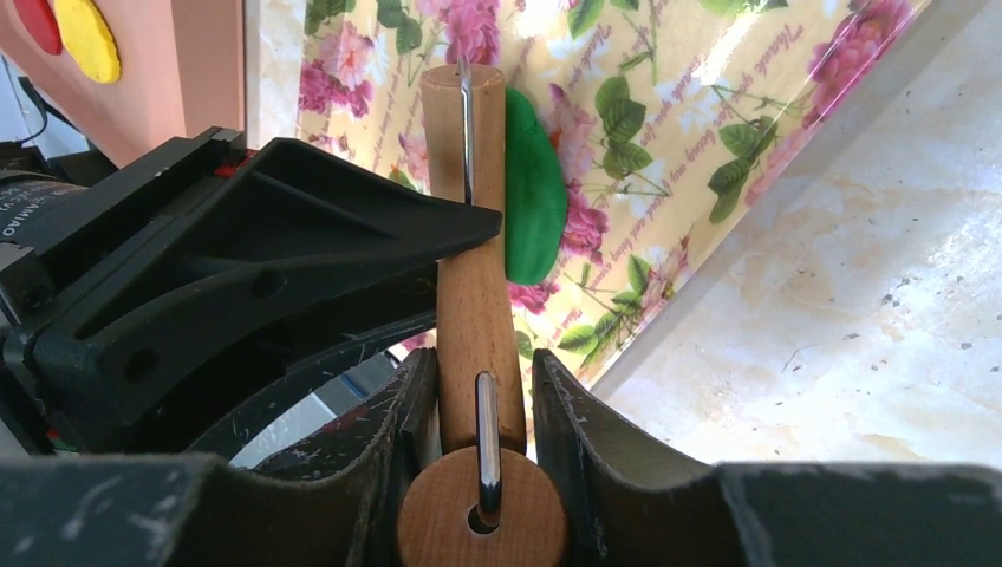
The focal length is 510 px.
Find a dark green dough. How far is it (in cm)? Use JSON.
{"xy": [533, 176], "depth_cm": 20.8}
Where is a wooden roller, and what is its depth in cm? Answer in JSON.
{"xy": [477, 347], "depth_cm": 13.3}
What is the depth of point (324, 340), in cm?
16.0
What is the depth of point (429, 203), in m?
0.170
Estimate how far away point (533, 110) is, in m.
0.202
